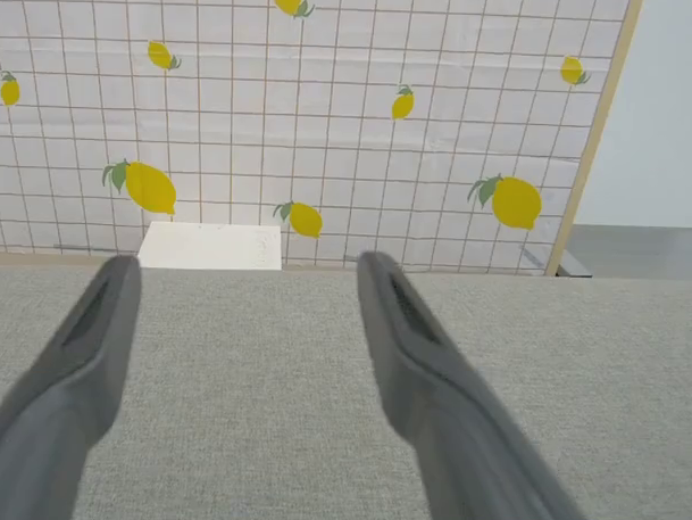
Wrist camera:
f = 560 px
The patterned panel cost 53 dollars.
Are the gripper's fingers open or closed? The gripper's fingers are open.
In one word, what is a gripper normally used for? Grasping
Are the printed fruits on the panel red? No, the printed fruits are yellow.
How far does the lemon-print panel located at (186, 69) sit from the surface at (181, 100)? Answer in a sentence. That's roughly 47 millimeters.
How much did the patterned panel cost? The patterned panel cost 53 dollars.
